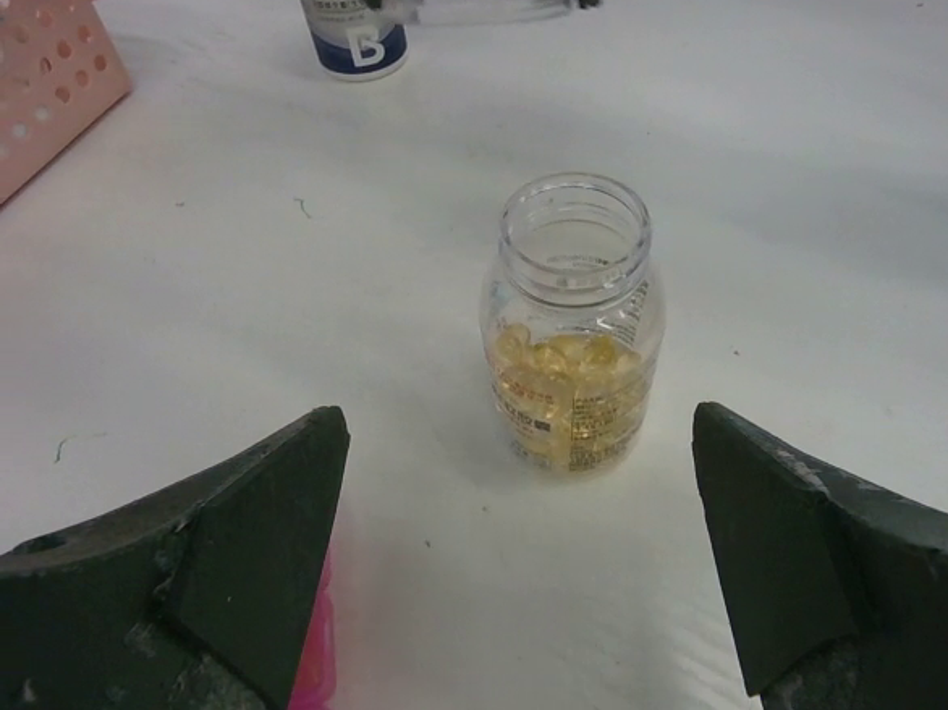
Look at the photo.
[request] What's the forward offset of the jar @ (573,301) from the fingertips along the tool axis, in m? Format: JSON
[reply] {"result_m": 0.018}
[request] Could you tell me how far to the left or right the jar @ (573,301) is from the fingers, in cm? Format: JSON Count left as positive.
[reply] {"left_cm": -1.3}
